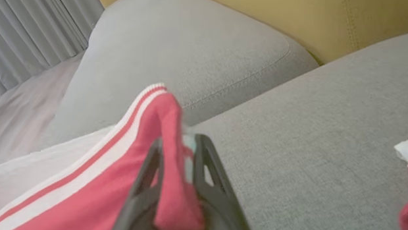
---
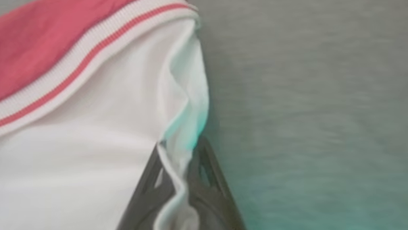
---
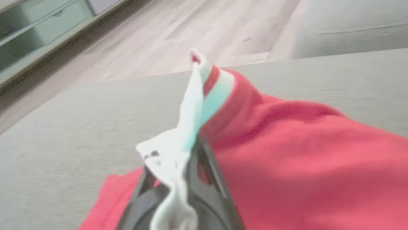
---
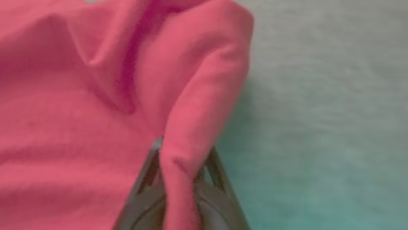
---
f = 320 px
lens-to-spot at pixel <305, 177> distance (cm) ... 10
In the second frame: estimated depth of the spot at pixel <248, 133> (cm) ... 11
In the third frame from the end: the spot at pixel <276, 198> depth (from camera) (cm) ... 10
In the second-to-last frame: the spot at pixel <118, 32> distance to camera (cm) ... 238
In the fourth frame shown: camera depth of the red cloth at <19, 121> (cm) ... 11
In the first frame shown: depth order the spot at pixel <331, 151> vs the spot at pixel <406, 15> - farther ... spot at pixel <406, 15>
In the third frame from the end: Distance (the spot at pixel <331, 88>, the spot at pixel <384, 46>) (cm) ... 3
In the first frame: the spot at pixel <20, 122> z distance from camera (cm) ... 218
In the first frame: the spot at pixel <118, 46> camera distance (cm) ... 99
